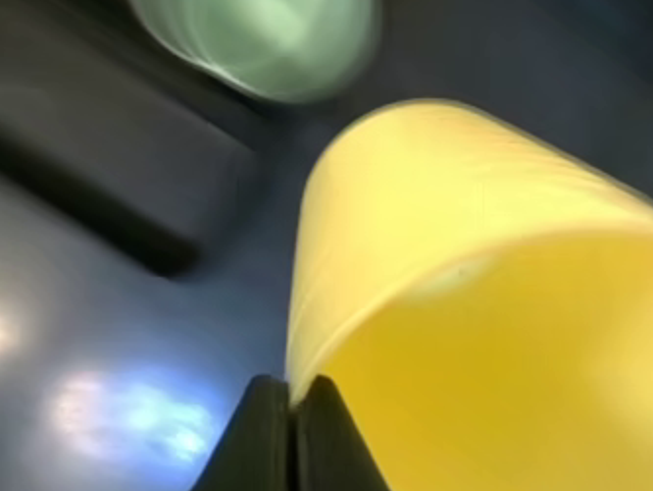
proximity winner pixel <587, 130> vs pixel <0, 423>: Pixel <0, 423>.
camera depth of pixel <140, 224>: 0.32 metres.
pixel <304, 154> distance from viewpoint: 0.34 metres.
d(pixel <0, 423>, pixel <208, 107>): 0.20 metres.
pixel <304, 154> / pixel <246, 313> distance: 0.09 metres.
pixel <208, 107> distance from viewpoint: 0.33 metres.
